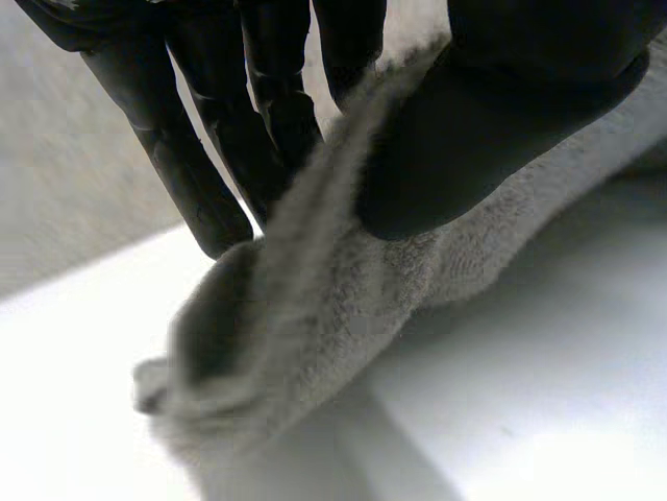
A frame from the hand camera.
Q1. I'd like the distance from the camera to the surface at <38, 43>.
A1. 21.0 in.

Q2. Give an estimate of the distance between the surface at <320, 100> and the surface at <38, 43>.
A2. 16.1 in.

Q3. The surface at <92, 290> and the surface at <150, 217>: how much farther off is the second one?
A3. 5.9 in.

Q4. Can you tell how much farther the camera is from the surface at <320, 100> than from the surface at <5, 170>?
A4. 6.2 in.

Q5. depth from camera for the surface at <94, 280>
A5. 21.3 in.

